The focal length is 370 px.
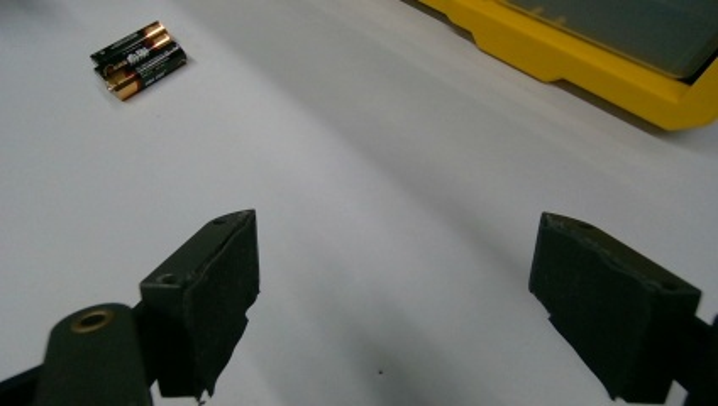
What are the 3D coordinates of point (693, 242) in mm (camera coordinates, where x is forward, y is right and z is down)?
(153, 140, 17)

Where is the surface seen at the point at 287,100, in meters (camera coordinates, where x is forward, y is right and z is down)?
(0.217, -0.042, -0.060)

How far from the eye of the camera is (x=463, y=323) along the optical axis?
0.461ft

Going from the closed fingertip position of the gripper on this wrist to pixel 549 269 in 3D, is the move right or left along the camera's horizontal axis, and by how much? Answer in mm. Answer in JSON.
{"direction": "right", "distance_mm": 37}

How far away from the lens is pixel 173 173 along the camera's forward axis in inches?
7.54

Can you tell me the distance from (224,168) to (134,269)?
0.207 ft

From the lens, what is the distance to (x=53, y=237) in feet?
0.571

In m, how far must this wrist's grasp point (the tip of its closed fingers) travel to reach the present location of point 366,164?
0.079

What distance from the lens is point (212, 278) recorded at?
7.3 cm

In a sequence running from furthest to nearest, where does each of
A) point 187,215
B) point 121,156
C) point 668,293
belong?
1. point 121,156
2. point 187,215
3. point 668,293

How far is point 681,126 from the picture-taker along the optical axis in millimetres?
182

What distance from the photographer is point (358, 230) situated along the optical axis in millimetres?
166

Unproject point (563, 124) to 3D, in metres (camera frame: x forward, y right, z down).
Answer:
(0.195, 0.109, -0.042)

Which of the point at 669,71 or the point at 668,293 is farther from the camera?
the point at 669,71

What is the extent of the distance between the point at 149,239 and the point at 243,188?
48 millimetres

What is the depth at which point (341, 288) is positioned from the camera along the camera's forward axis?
15.1cm

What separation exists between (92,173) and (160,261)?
75 millimetres

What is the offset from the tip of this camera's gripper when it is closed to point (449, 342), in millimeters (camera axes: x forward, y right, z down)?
(25, 25, 46)

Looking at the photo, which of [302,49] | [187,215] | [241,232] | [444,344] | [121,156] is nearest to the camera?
[241,232]

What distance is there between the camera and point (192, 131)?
0.682 feet

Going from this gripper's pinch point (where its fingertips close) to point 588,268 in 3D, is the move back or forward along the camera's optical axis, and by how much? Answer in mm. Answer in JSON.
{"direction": "back", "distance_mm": 36}

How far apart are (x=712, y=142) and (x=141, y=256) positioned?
0.919 ft

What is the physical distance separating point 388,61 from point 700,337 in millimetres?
207

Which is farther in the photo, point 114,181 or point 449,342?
point 114,181

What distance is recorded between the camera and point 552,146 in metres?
0.187

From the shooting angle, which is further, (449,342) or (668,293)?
(449,342)

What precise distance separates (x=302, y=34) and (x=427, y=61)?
0.090m
